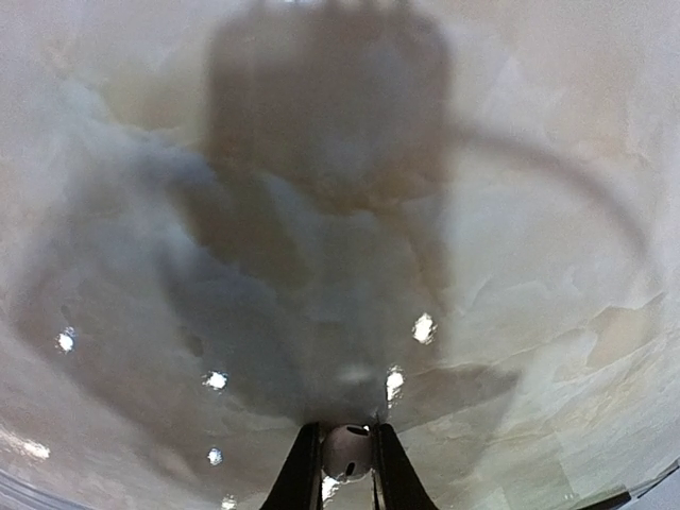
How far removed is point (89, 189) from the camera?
0.176ft

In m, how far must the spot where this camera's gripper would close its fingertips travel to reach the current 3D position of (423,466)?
0.041

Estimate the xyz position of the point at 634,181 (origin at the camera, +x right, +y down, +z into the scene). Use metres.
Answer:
(0.065, -0.016, 0.061)

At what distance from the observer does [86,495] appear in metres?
0.128

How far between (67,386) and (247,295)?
0.231 feet

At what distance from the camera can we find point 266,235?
61mm

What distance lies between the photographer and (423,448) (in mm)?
104

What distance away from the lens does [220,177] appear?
55mm

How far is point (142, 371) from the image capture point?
3.04 inches

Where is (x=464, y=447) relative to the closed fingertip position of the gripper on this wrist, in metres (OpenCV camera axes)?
(0.041, 0.014, 0.014)

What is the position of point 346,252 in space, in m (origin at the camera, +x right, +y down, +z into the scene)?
(0.001, 0.000, 0.064)

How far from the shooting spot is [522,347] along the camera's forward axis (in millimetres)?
83

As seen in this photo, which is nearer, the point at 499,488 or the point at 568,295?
the point at 568,295

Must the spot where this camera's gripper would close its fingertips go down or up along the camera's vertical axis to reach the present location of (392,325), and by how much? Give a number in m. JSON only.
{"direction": "up", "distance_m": 0.038}

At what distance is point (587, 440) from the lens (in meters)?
0.125

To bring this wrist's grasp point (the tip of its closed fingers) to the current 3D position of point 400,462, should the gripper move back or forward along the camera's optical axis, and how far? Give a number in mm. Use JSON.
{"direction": "back", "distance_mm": 23}

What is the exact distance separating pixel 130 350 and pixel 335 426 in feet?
0.188

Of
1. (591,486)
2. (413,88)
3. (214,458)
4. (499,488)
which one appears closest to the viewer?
(413,88)

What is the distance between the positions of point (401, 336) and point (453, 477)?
0.297ft

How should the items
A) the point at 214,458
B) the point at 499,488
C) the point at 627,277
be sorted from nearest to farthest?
the point at 627,277, the point at 214,458, the point at 499,488

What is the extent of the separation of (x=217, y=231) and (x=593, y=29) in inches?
3.02

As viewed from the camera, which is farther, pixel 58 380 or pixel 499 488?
pixel 499 488

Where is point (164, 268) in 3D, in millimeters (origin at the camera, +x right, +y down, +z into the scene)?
(-34, 3, 63)

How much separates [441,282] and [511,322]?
2.4cm

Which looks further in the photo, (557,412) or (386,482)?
(557,412)

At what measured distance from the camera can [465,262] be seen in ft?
0.222
